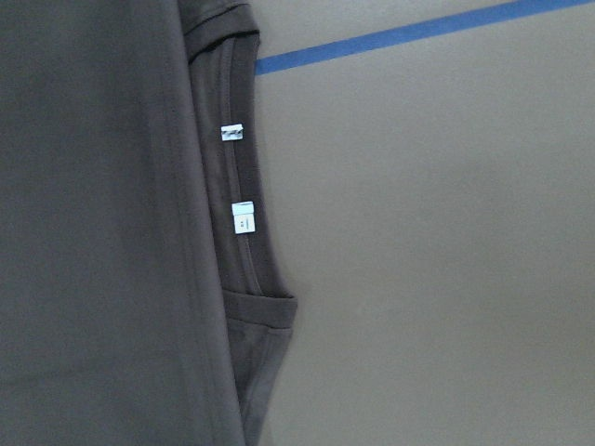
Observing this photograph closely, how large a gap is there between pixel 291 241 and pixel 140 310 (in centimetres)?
10.6

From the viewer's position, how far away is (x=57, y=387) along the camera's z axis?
0.279 metres

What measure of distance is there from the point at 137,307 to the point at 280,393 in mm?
105

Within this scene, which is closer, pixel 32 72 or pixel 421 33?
pixel 421 33

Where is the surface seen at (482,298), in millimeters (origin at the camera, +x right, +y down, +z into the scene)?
(105, 44, 246)

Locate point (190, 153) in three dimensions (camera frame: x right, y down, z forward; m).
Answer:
(-0.068, -0.043, 0.270)

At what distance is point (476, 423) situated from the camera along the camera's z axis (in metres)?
0.244

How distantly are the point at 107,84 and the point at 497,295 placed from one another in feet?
0.904

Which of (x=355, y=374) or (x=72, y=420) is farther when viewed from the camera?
(x=72, y=420)

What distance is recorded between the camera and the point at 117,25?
0.281 m

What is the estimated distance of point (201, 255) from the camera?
0.875 feet

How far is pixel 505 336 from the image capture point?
24.3cm

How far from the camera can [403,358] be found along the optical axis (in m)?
0.251

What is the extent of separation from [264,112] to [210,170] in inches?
1.93

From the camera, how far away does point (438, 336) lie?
24.9 cm

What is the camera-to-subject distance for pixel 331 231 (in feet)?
0.851

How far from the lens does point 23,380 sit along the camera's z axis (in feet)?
0.927

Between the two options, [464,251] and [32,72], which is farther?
[32,72]

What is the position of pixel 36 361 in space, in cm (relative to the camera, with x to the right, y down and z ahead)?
(-17.2, 9.2, 28.2)

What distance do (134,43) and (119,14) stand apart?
2.3cm

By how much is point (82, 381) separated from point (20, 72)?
0.693 ft
